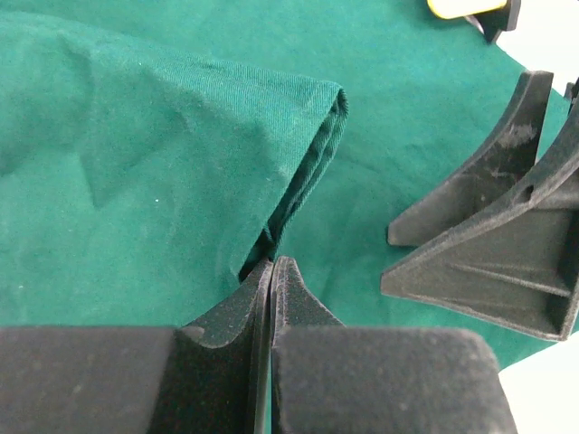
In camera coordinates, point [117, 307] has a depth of 182 millimetres.
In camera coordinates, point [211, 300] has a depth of 161 millimetres.
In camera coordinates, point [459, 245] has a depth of 158 millimetres.
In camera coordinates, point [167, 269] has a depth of 173 millimetres.
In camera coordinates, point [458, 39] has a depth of 321 millimetres.
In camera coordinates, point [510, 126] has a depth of 188 millimetres.
